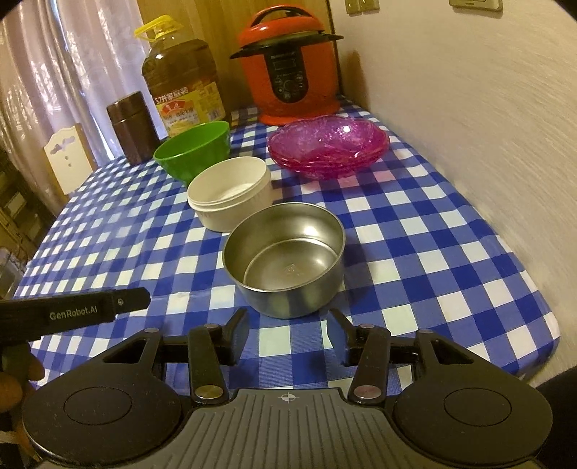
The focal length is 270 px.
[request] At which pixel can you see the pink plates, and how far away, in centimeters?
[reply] column 328, row 148, 42.2 centimeters
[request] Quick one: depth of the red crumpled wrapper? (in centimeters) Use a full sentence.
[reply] I don't see the red crumpled wrapper anywhere in the frame.
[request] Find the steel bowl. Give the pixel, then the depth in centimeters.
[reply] column 285, row 253, 28.8 centimeters
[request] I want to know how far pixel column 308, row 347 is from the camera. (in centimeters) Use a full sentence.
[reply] The range from the camera to pixel column 308, row 347 is 21.2 centimeters.
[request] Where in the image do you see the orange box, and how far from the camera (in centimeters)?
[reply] I don't see the orange box anywhere in the frame.
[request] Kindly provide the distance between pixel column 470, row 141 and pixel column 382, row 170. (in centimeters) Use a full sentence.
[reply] The segment joining pixel column 470, row 141 and pixel column 382, row 170 has a length of 14.3 centimeters.
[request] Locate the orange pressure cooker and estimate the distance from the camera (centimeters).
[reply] column 292, row 69, 45.1 centimeters
